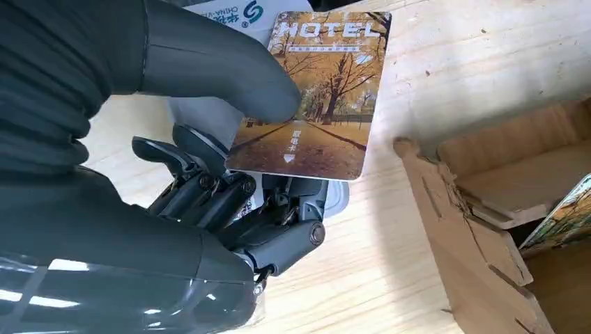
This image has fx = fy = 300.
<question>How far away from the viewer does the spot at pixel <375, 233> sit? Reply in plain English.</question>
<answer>About 21.9 centimeters from the camera.</answer>
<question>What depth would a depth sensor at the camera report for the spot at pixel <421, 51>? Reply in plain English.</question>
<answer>Depth: 18.8 centimeters.</answer>
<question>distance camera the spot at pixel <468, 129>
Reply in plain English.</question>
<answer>That's 20.3 centimeters.</answer>
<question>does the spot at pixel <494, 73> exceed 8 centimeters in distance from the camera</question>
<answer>Yes</answer>
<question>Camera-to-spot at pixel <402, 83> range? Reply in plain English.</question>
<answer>The depth is 19.3 centimeters.</answer>
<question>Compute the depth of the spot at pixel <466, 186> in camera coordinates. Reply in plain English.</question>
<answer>The spot at pixel <466, 186> sits about 17.2 centimeters away.</answer>
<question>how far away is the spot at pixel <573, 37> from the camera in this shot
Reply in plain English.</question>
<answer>Approximately 19.0 centimeters.</answer>
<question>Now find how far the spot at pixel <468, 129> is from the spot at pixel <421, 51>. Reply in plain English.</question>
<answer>Around 6.2 centimeters, point to point.</answer>
